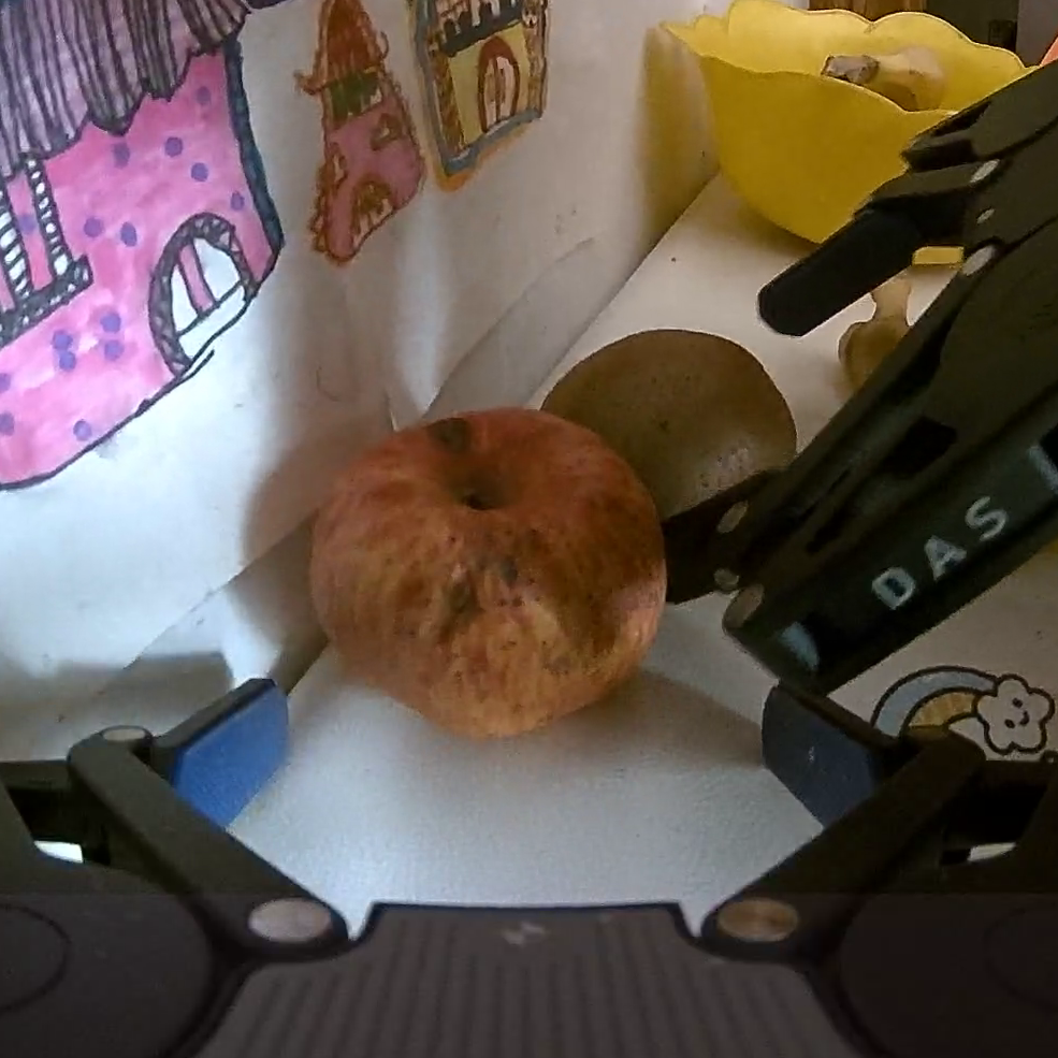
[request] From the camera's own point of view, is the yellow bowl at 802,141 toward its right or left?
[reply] right
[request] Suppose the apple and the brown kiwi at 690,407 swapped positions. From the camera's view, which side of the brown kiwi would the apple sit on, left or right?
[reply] right
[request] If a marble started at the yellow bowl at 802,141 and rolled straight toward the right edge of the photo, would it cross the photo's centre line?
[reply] no
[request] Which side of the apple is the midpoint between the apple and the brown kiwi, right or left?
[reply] right
